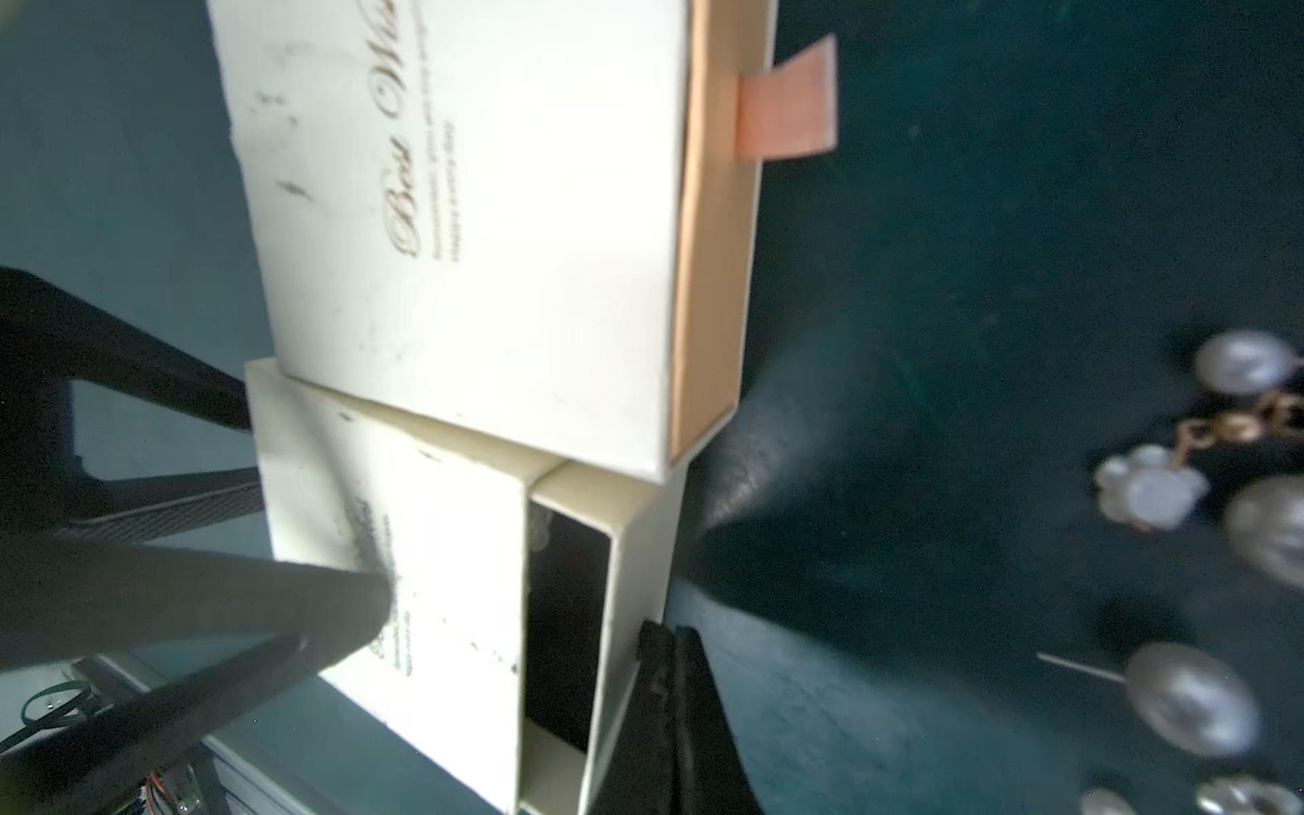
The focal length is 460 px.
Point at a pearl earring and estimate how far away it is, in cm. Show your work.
Location: (1188, 694)
Edge pixels: (1137, 712), (1180, 645)
Span in pixels = √((1180 − 1137)² + (712 − 645)²) = 80 px
Actual span ≈ 1.2 cm
Depth = focal length × actual span / span in pixels = 460 × 1.2 / 80 = 6.9 cm
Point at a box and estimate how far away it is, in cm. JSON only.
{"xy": [500, 188], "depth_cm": 6.5}
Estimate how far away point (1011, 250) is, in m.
0.071
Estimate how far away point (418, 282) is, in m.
0.075
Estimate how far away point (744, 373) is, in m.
0.093
